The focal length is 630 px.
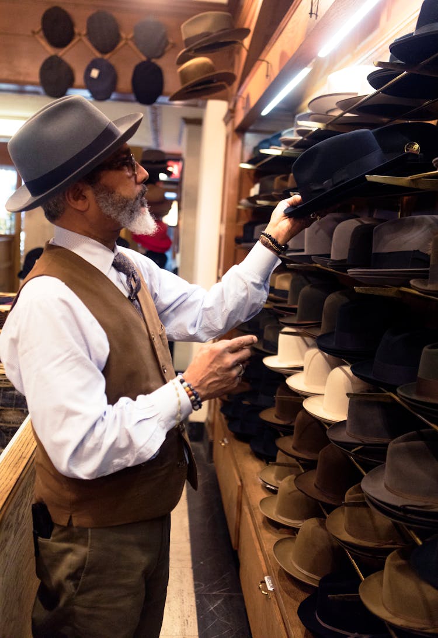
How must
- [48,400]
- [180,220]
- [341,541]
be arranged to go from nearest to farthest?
[48,400]
[341,541]
[180,220]

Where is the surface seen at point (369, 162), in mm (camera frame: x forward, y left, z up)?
(1855, -446, 464)

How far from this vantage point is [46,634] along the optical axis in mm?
1854

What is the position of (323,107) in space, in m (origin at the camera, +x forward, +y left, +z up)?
(2.50, -0.42, 0.84)

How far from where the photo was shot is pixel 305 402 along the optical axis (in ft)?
8.08

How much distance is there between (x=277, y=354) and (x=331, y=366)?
2.94 ft

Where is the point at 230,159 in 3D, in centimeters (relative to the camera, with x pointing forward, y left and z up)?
(463, -8, 118)

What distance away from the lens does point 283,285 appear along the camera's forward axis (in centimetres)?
352

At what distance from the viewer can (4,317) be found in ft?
10.4

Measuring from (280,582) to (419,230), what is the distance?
1.51 metres

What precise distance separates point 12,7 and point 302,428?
3905mm

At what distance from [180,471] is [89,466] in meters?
0.43

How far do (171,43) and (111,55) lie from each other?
0.47 metres

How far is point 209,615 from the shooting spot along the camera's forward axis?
3096 millimetres

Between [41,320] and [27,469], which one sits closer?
[41,320]

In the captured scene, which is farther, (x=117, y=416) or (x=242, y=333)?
(x=242, y=333)

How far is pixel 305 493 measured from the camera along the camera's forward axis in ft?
7.96

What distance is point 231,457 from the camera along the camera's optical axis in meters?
3.91

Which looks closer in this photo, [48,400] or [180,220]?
[48,400]

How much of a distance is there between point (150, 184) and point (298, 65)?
3.76 m

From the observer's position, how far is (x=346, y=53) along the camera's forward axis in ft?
10.2

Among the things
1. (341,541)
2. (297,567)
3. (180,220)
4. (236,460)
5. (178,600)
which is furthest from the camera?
(180,220)

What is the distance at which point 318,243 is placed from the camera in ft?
8.37
